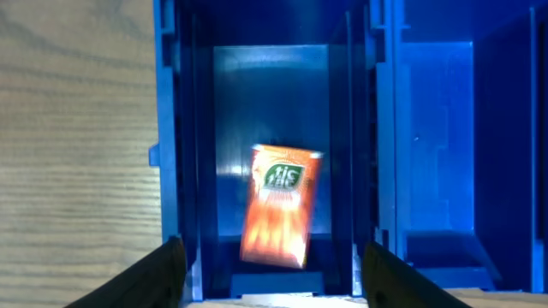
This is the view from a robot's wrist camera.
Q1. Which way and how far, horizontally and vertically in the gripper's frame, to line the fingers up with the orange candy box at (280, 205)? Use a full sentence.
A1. The sideways and vertical offset from the gripper's axis to the orange candy box at (280, 205) is 3 millimetres to the right and 25 millimetres down.

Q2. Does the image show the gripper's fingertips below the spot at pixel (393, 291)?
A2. No.

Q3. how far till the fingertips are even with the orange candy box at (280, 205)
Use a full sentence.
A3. The orange candy box lies ahead of the gripper tips, along the gripper axis, by 62 millimetres.

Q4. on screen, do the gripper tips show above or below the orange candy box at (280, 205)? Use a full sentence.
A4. The gripper tips appear below the orange candy box at (280, 205) in the picture.

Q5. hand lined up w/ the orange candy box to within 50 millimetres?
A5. yes

